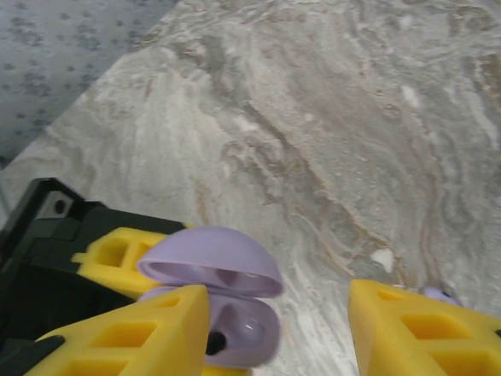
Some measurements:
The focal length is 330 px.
How far is the fingertip position from the case at (x=230, y=329)? Roughly is fine.

3 cm

